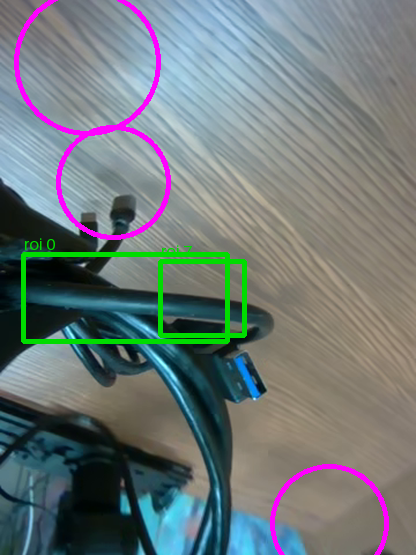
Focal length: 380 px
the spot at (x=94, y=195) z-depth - 13.3 inches.
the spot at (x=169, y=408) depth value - 19.5 inches.
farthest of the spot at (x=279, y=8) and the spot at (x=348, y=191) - The spot at (x=348, y=191).
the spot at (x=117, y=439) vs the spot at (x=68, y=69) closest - The spot at (x=68, y=69).
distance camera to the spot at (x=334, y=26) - 12.0 inches.
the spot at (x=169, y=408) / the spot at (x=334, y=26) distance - 17.7 inches.
